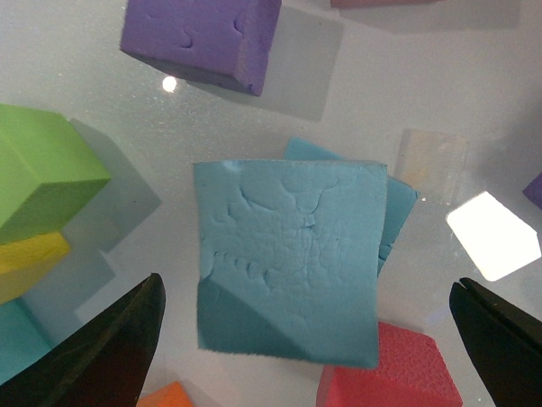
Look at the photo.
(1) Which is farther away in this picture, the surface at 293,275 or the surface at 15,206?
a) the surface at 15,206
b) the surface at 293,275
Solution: a
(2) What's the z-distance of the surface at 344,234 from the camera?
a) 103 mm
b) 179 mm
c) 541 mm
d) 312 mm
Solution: a
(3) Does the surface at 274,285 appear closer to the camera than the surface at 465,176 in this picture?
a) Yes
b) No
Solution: a
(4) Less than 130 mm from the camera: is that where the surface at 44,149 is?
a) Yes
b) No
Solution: b
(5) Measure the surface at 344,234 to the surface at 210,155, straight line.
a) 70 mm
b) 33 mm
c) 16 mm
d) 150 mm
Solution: d
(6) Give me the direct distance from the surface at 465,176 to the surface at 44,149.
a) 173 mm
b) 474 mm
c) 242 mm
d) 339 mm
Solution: c
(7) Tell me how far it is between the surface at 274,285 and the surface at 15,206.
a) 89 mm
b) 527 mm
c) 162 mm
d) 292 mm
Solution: c
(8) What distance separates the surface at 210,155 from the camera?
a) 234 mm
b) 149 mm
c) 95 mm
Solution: a
